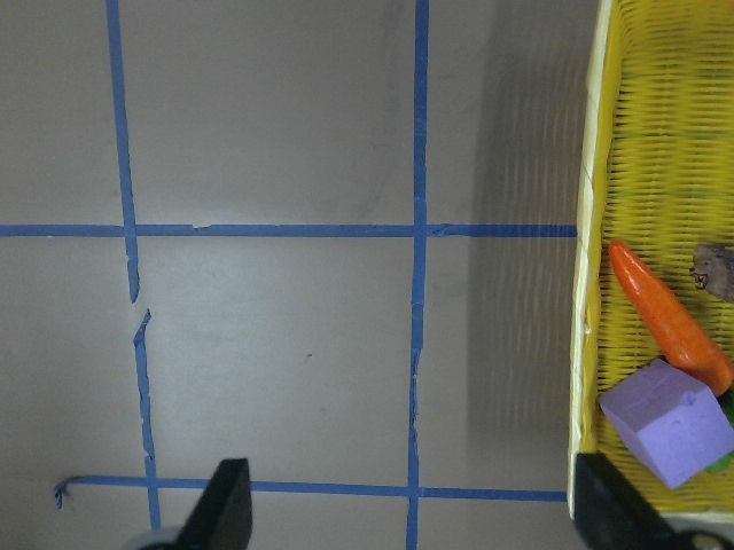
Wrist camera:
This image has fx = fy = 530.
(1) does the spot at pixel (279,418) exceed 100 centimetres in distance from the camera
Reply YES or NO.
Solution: NO
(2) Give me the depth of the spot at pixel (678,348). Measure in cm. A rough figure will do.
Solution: about 40 centimetres
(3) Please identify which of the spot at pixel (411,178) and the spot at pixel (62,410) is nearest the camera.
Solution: the spot at pixel (411,178)
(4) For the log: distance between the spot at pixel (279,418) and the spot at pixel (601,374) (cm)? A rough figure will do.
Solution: about 28 centimetres
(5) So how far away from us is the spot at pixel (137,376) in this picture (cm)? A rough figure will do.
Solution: about 48 centimetres
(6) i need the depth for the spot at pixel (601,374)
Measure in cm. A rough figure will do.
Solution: about 43 centimetres
